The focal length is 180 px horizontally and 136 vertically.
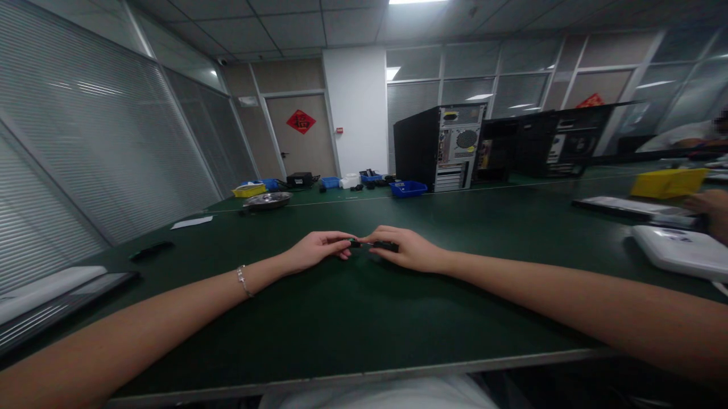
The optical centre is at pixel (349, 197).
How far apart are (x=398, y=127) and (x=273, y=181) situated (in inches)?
35.11

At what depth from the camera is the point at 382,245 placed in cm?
31.8

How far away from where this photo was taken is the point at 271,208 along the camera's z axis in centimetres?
72.6

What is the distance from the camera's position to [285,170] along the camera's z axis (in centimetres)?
373.9

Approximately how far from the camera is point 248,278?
0.805 feet

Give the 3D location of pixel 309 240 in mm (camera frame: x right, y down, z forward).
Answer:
(-70, 101, 310)

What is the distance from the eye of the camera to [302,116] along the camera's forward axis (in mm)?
3053

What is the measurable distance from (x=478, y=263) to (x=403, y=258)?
98 mm

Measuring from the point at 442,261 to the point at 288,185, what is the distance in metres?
1.020

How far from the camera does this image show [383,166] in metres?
3.515

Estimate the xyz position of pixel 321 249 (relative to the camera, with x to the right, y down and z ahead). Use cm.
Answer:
(-4.8, 11.9, 29.9)

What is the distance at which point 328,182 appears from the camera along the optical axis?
1.031 meters

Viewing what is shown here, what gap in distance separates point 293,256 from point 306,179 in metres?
0.919

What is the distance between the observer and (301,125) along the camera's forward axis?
10.364 feet

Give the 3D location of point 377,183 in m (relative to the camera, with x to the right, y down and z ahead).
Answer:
(0.154, -0.100, 0.967)

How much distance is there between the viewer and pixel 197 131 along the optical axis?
9.836ft

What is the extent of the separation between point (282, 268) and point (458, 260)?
0.840 ft

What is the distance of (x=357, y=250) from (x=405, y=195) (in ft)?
1.550
